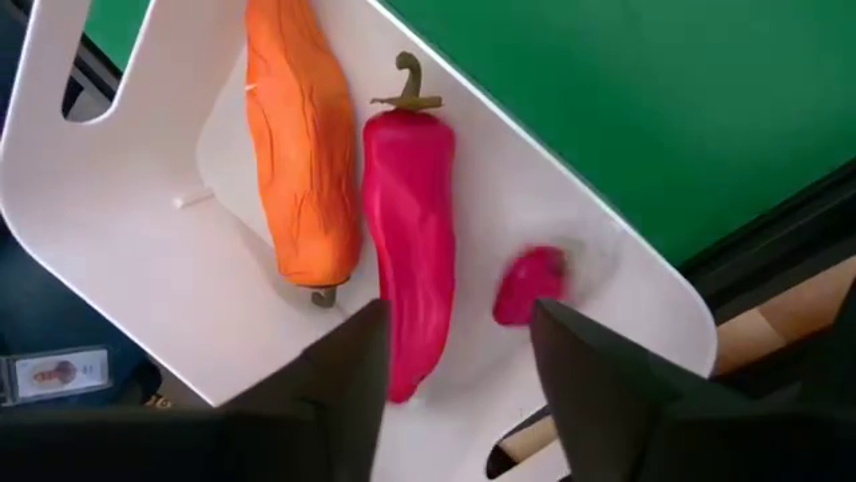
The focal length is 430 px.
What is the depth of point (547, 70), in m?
0.188
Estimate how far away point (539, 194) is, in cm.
19.2
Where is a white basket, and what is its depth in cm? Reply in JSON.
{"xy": [159, 280], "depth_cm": 18.1}
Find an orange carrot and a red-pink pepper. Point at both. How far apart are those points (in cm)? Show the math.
Orange carrot: at (306, 147), depth ≈ 16.7 cm
Red-pink pepper: at (407, 213), depth ≈ 17.1 cm
Difference in the image plane ≈ 4.6 cm
Depth difference = 17.1 - 16.7 = 0.4 cm
Total distance = sqrt(difference in the image plane^2 + depth difference^2) = sqrt(4.6^2 + 0.4^2) = 4.6 cm
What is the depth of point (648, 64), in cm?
17.9
